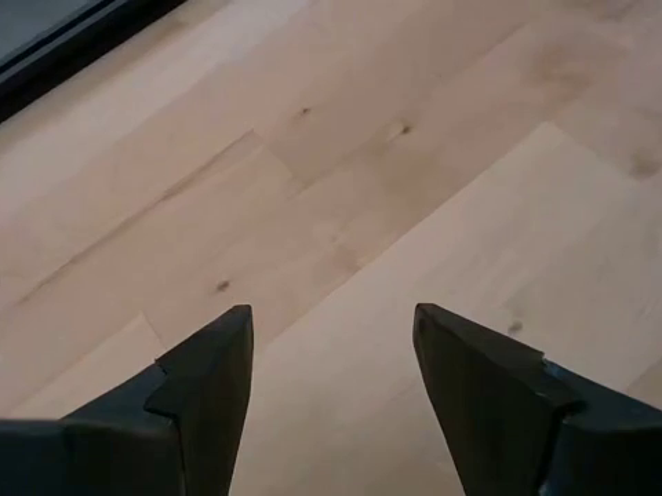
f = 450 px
**If I'm looking through this camera, how far away is the point at (141, 55)? Tell me briefly.**
Around 25.8 cm.

**What is the distance between the camera and the point at (586, 211)? Tell me briefly.**
Close to 19.2 cm.

**Is the point at (658, 281) more distant from the camera than 40 cm?**
no

**Looking at this photo, what's the depth of the point at (367, 91)? Tell me briefly.**
Depth: 22.9 cm.

**What is the distance between the camera and the point at (167, 137)? Answer in a sentence.**
The camera is 23.0 cm from the point at (167, 137).

